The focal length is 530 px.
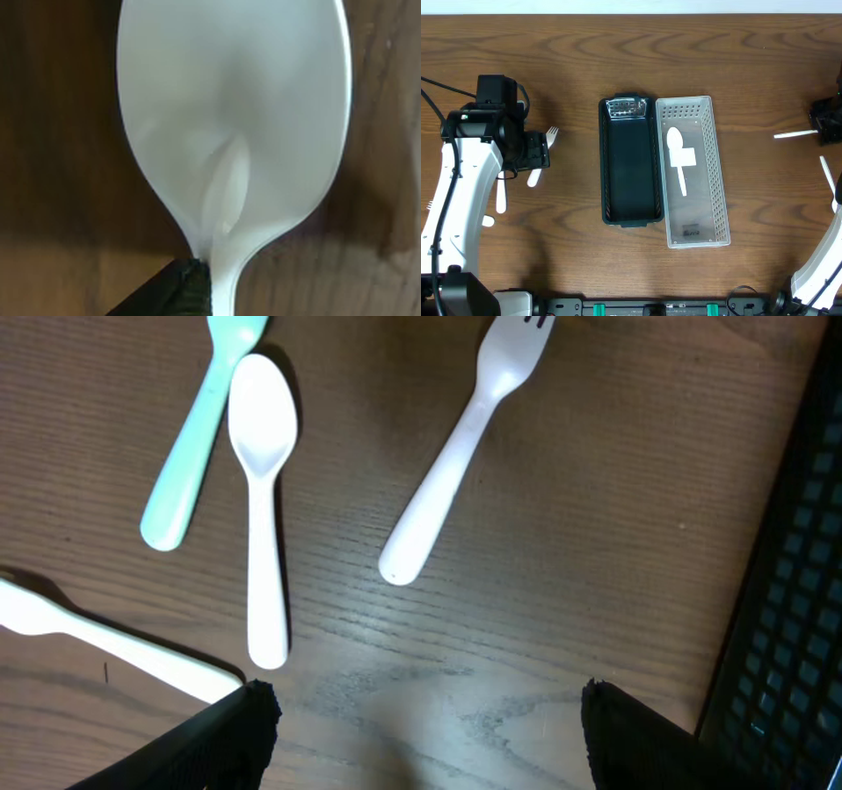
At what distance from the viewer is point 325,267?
4.19 inches

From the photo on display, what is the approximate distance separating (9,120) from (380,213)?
0.070m

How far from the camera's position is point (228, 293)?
0.108 meters

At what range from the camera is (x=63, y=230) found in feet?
0.367

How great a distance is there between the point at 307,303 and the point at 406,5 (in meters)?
0.064

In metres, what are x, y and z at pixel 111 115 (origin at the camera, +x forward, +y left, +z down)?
(0.099, 0.017, -0.008)

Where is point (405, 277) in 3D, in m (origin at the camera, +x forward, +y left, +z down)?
(0.104, -0.039, 0.024)

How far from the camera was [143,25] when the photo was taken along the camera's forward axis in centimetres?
8.7

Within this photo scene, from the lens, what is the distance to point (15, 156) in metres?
0.106

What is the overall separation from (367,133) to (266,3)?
0.097ft

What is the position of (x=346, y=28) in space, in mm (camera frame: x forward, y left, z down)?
(82, -22, -21)

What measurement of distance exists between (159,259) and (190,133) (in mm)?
30

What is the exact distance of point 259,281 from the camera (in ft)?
0.363

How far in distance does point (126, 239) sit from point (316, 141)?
4.4 cm

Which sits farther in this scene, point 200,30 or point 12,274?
point 12,274

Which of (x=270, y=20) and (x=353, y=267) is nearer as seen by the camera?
(x=270, y=20)

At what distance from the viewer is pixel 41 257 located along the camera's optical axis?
0.116 meters

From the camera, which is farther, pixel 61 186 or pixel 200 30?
pixel 61 186

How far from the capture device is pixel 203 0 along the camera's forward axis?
3.29 inches

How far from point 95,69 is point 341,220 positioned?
52 millimetres

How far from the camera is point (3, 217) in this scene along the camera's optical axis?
0.370 ft
